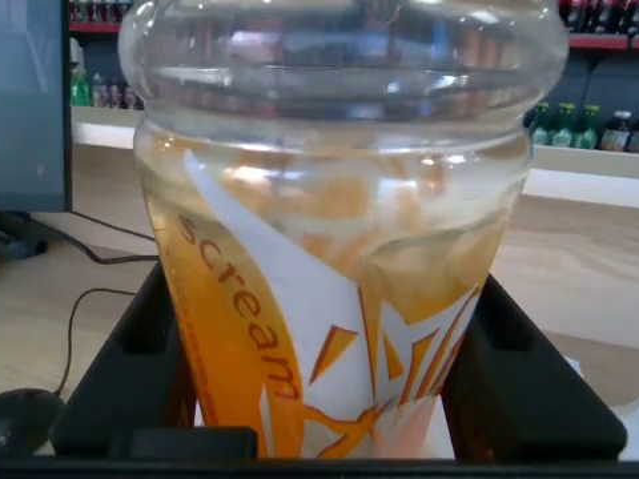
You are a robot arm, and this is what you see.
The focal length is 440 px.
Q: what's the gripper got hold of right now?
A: it's holding a clear plastic container with an orange and white label.
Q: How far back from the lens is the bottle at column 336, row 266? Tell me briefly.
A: About 0.065 metres.
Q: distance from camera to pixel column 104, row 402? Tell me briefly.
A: Around 0.067 metres.
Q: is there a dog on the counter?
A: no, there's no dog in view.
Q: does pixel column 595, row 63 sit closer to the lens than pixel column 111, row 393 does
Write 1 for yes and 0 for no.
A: 0
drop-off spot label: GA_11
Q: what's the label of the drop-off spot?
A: the drop-off spot is labelled GA_11.
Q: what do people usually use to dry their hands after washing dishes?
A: a towel
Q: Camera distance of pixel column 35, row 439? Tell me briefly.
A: Depth: 0.254 metres.
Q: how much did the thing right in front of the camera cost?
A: i can't tell its price from the photo.
